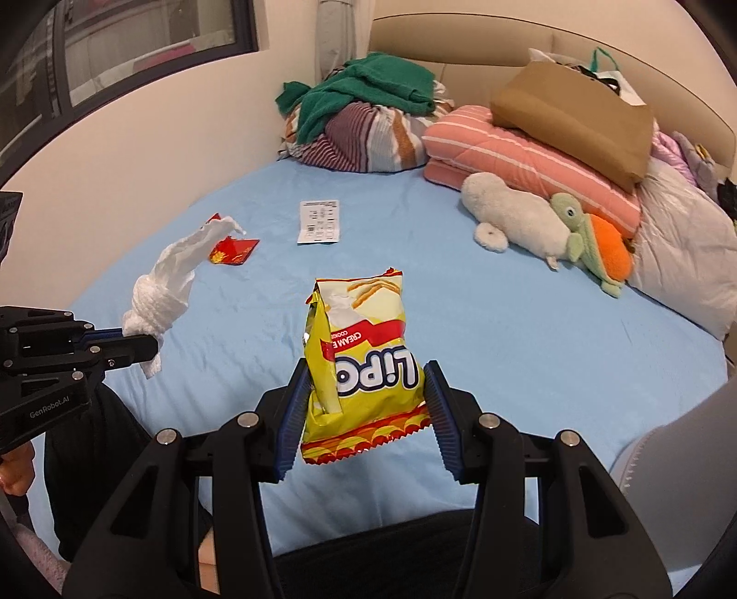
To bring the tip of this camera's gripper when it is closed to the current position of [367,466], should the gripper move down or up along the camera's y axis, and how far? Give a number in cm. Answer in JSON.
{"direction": "down", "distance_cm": 15.7}

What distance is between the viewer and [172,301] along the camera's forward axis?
0.139 m

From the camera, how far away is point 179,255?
0.466 feet

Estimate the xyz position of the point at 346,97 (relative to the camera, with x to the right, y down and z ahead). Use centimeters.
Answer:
(-6.8, -61.6, 72.3)

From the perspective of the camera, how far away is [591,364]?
34.4 cm

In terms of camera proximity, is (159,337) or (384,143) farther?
(384,143)

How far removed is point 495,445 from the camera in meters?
0.062

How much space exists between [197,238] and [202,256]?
0.013 meters

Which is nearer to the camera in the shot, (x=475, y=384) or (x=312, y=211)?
(x=475, y=384)

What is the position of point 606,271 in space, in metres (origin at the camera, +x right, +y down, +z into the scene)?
(0.490, -0.052, 0.430)

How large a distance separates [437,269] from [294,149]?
748 mm

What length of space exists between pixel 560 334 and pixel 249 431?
477 mm

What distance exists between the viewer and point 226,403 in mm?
345

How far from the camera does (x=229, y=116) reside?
0.769 m

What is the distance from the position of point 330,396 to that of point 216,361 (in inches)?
14.71

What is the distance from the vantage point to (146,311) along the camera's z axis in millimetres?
130

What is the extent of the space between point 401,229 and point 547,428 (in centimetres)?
47.6

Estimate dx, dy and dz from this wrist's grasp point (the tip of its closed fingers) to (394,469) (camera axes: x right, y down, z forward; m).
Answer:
(0.029, 0.160, 0.151)

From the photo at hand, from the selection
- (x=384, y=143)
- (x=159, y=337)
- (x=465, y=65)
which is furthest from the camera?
(x=465, y=65)

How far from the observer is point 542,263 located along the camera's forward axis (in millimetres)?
506

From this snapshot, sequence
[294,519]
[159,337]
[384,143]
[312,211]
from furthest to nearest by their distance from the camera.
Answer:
[384,143] > [312,211] > [294,519] > [159,337]

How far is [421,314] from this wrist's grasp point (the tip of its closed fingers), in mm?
317

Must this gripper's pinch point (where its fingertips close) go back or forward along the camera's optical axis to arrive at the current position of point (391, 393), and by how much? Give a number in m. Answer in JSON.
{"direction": "back", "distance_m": 0.023}

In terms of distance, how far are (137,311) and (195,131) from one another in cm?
90.9

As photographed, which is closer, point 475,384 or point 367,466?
point 367,466

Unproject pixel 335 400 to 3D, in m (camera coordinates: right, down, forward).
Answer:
(-0.012, 0.038, 0.100)

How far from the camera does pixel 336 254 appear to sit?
55.3 cm
